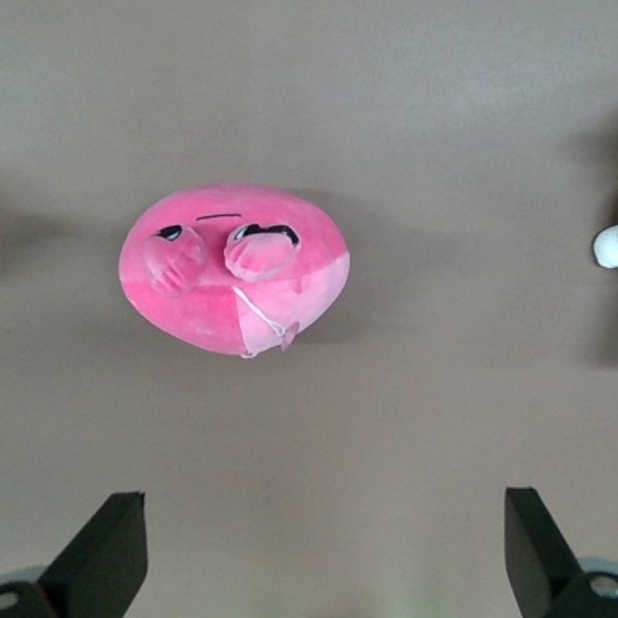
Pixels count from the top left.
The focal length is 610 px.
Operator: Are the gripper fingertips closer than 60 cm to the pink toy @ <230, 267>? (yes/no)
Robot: Yes.
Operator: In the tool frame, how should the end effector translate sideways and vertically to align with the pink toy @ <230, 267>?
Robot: Left 7.8 cm, then up 3.8 cm.
